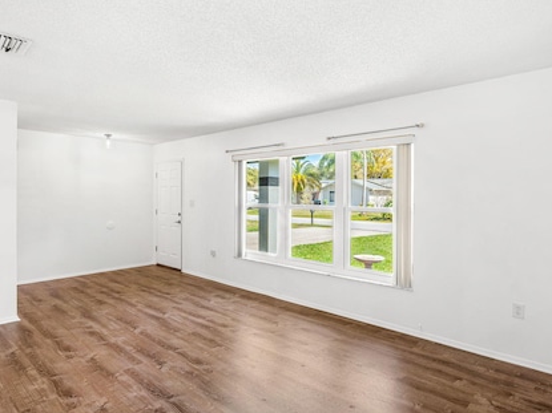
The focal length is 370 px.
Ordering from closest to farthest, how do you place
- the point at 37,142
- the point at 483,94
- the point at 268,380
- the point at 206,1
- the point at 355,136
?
the point at 206,1 < the point at 268,380 < the point at 483,94 < the point at 355,136 < the point at 37,142

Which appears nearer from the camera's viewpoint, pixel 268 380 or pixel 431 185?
pixel 268 380

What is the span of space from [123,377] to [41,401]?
539 mm

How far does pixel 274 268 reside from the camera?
17.2ft

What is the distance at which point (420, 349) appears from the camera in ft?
11.3

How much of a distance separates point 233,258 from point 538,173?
161 inches

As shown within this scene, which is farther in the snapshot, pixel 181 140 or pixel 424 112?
pixel 181 140

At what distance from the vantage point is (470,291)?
3449 mm

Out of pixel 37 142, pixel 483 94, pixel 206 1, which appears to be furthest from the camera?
pixel 37 142

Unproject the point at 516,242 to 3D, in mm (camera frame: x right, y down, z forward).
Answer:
(2057, 309, 3196)

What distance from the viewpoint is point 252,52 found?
275 centimetres

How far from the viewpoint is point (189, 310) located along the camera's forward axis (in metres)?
4.61

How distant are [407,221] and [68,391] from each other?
3.32 m

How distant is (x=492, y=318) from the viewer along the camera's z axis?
10.8ft

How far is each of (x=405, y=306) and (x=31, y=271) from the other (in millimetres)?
5657

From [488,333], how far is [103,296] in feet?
15.4

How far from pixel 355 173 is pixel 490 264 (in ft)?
5.81

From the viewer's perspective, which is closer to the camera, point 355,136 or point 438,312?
point 438,312

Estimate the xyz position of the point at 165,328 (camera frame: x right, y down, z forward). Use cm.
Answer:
(-118, 130, 398)

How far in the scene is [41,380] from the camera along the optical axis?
2.85 meters

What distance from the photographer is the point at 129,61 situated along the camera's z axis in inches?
116

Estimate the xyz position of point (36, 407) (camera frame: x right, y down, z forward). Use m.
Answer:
(-1.59, 1.34, 2.48)

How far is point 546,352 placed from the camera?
304cm
